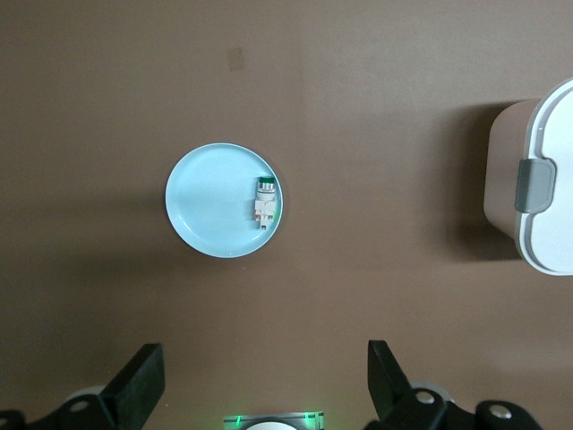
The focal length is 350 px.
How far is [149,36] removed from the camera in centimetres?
50.1

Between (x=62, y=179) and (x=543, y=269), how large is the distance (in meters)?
0.711

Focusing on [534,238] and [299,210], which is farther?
[299,210]

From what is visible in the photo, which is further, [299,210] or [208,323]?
[208,323]

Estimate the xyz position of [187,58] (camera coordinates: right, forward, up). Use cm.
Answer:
(-15.0, 50.8, 23.6)

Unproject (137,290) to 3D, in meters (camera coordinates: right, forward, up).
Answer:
(-0.267, 0.606, -0.126)

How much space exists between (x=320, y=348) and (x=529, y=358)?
392 millimetres

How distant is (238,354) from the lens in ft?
2.098

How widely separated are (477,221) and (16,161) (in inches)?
29.67

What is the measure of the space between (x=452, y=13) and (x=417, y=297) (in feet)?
1.472

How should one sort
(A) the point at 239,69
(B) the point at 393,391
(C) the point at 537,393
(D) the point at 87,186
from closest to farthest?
1. (B) the point at 393,391
2. (A) the point at 239,69
3. (D) the point at 87,186
4. (C) the point at 537,393

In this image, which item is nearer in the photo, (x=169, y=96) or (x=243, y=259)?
(x=169, y=96)

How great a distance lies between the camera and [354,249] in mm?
586

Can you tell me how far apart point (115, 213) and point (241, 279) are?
23.5 cm

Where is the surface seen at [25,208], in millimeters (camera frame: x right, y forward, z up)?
(-435, 567, 17)

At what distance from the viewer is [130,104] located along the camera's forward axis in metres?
0.525

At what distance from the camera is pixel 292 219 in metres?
0.572

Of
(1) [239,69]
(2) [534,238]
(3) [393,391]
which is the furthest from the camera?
(1) [239,69]

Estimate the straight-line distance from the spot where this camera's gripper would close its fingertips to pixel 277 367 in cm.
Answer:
52.9

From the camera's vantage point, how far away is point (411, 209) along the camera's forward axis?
56.8cm

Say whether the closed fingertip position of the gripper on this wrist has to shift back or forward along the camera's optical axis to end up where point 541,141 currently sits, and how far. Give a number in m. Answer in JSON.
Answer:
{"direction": "forward", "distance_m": 0.229}

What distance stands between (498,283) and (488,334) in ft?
0.334

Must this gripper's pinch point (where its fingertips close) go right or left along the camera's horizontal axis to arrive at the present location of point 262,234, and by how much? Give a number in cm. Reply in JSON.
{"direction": "left", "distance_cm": 3.3}

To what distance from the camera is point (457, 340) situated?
24.88 inches

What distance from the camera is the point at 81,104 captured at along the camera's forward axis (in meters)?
0.525

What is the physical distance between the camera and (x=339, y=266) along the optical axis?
594 millimetres

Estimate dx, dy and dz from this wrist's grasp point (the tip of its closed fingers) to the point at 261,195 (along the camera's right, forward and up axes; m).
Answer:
(-0.032, 0.368, 0.097)
